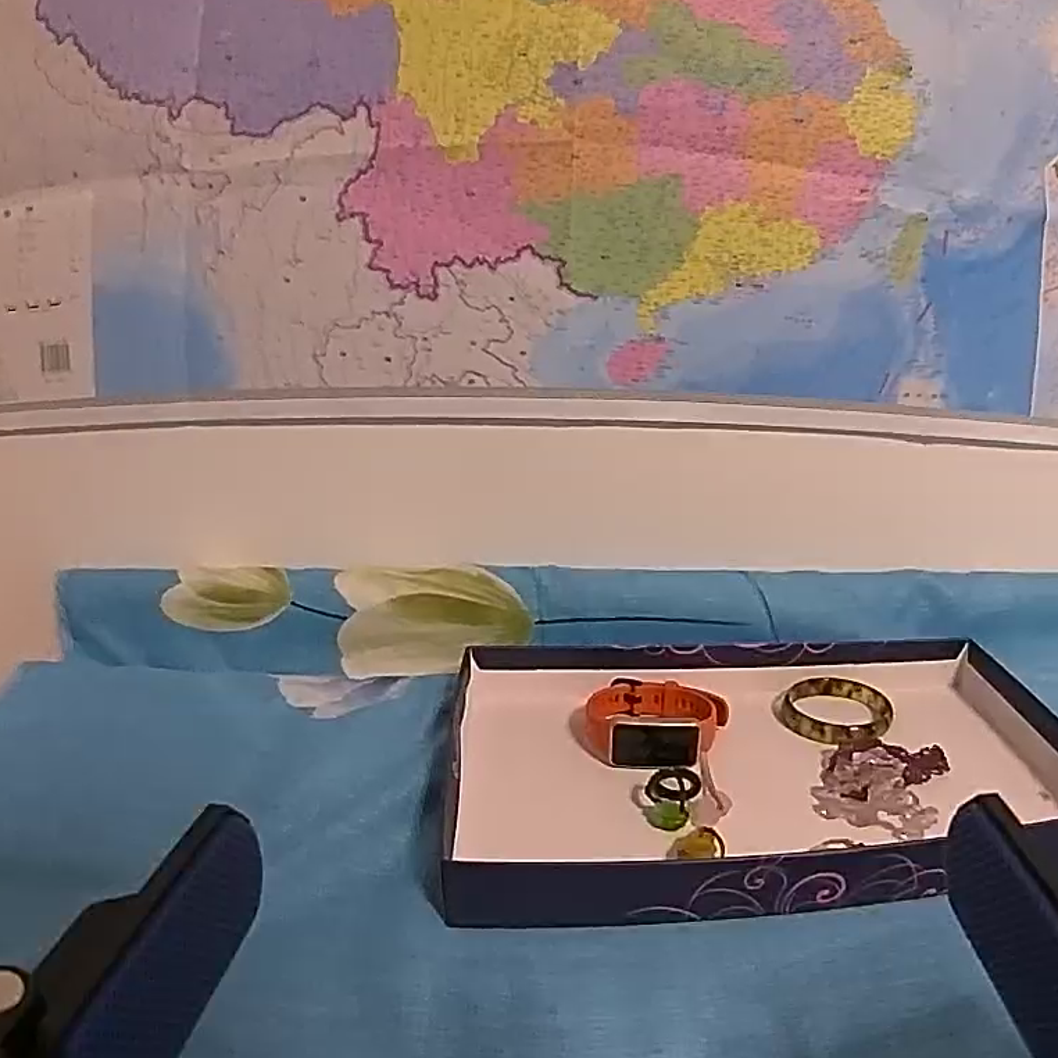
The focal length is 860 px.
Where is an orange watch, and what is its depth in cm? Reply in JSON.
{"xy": [628, 739], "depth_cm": 39.3}
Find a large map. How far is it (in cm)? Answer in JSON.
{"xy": [558, 38], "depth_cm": 43.9}
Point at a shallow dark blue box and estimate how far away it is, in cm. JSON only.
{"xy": [526, 889], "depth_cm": 28.5}
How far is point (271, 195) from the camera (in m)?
0.458
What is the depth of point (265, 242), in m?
0.466
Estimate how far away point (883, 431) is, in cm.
52.9
